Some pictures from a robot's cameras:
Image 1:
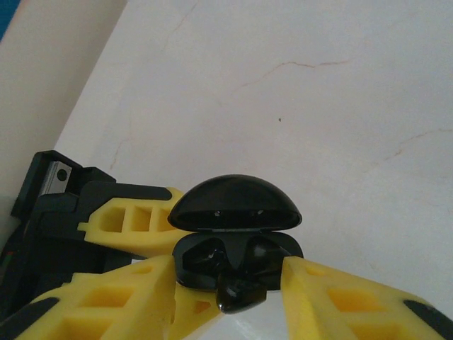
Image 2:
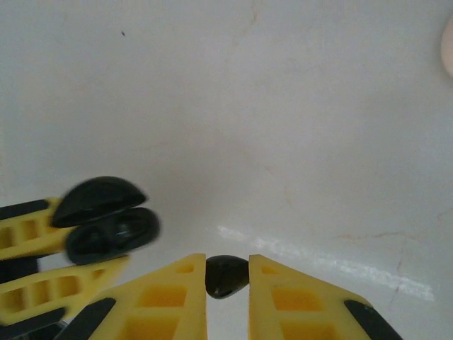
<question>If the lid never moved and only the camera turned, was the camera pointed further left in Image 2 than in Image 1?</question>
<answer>no</answer>
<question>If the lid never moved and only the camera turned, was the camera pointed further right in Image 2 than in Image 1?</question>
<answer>yes</answer>
